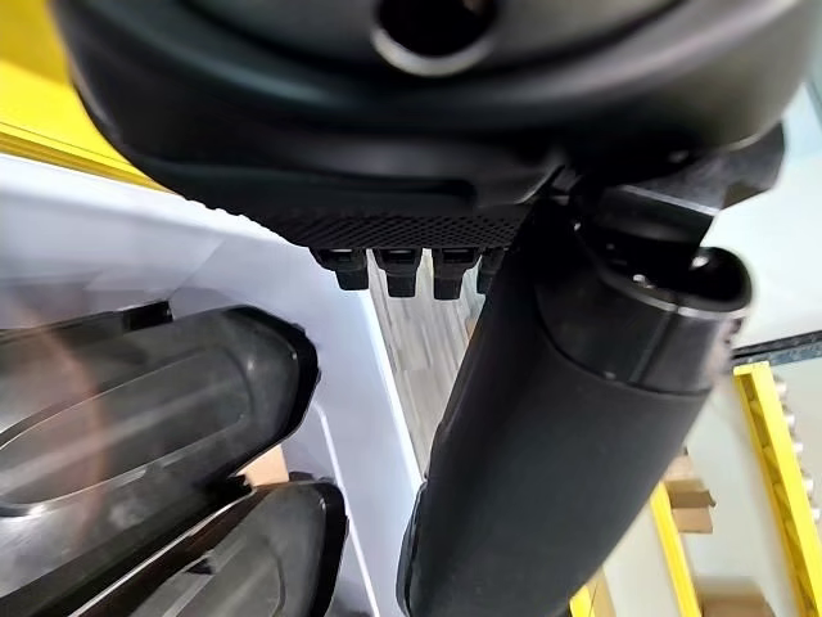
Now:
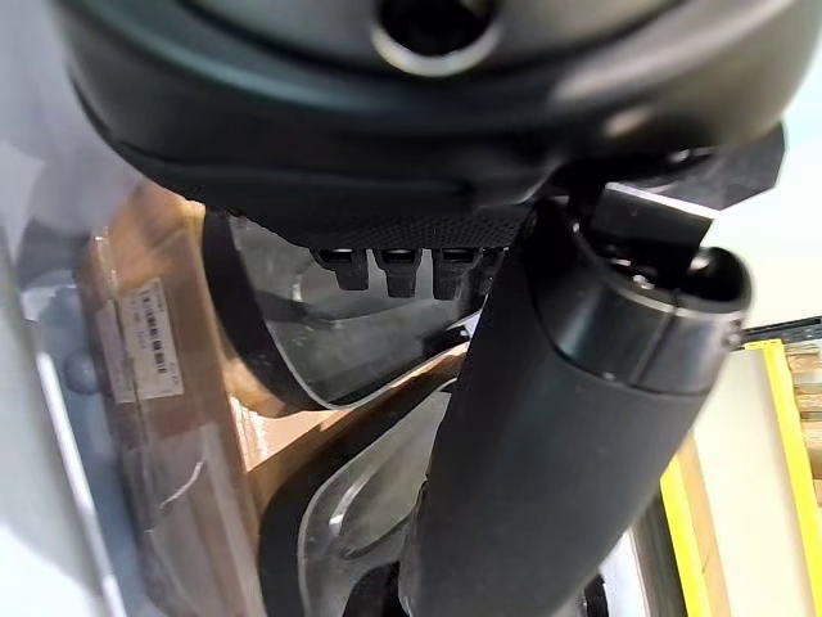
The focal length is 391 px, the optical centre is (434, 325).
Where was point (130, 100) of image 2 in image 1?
on the gripper
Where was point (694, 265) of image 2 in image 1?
on the gripper
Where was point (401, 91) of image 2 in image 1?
on the gripper
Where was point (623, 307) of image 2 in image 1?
on the gripper
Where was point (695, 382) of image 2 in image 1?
on the gripper
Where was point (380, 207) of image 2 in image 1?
on the gripper
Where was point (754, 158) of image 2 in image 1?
on the gripper
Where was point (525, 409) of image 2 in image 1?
on the gripper
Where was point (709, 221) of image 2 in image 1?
on the gripper
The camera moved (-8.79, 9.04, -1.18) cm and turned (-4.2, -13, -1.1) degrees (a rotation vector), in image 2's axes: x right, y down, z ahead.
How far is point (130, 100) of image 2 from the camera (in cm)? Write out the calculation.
Same point in image 1: it moves with the camera, so can't triangulate
Estimated depth ≈ 4.6 cm
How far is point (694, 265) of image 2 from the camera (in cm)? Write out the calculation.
Same point in image 1: it moves with the camera, so can't triangulate
Estimated depth ≈ 5.9 cm
